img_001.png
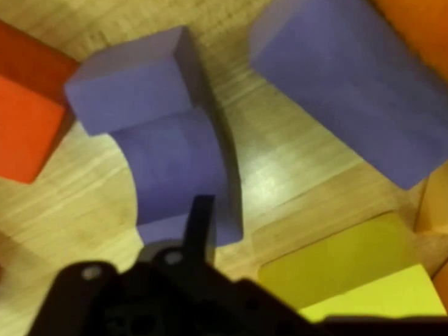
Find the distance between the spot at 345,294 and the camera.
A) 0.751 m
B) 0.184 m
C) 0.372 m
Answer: B)
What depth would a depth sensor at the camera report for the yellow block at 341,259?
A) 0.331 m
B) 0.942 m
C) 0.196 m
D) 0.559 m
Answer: C)
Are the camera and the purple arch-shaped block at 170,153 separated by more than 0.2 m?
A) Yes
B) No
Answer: B)
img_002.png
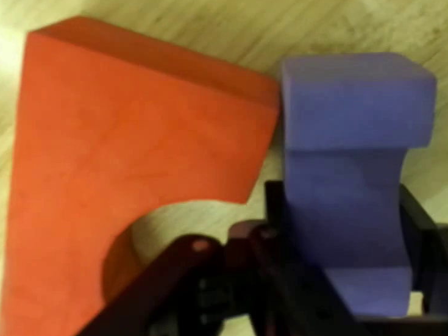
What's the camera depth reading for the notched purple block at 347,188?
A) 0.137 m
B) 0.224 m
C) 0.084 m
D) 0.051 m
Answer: A)
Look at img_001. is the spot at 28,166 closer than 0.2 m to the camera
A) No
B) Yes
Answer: B)
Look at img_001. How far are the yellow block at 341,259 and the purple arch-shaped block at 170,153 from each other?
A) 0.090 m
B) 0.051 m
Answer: A)
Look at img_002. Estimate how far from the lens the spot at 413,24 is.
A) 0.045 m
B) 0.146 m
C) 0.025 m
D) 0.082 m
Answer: B)
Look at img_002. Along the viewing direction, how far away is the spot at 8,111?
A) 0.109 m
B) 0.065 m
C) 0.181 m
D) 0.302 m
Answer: C)
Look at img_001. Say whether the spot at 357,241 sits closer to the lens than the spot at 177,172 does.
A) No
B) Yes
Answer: A)
